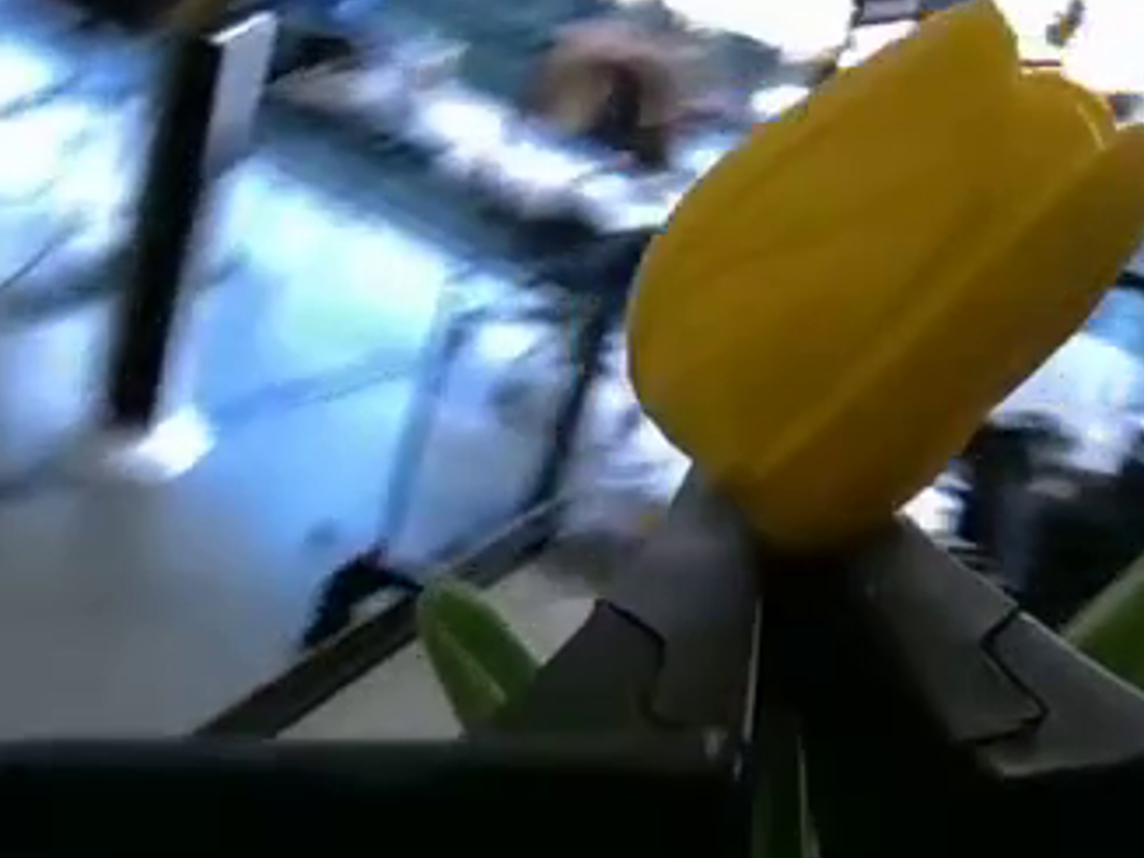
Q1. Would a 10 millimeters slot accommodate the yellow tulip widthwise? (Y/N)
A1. N

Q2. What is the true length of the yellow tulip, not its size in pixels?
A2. 39 millimeters

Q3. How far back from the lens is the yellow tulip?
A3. 82 millimeters

